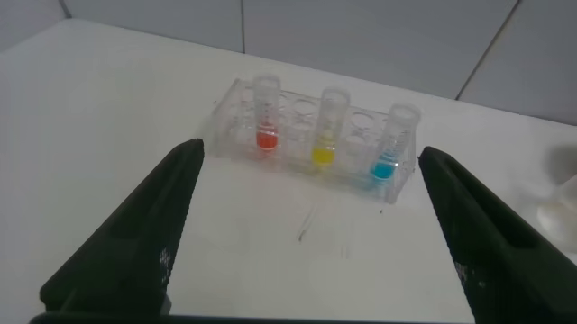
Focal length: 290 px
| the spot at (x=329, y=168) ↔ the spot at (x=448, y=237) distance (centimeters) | 29 |
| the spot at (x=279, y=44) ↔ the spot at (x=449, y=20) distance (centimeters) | 27 |
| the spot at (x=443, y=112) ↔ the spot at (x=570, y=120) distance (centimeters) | 21 |
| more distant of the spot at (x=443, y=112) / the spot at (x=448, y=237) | spot at (x=443, y=112) |
